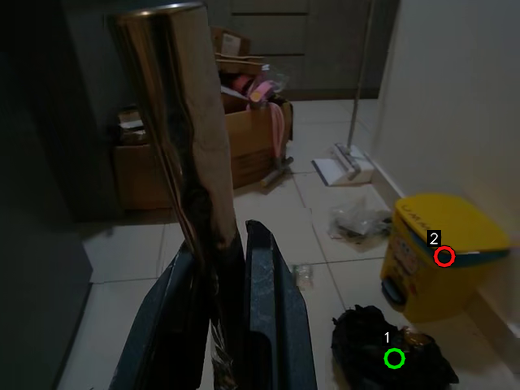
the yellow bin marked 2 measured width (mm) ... 263
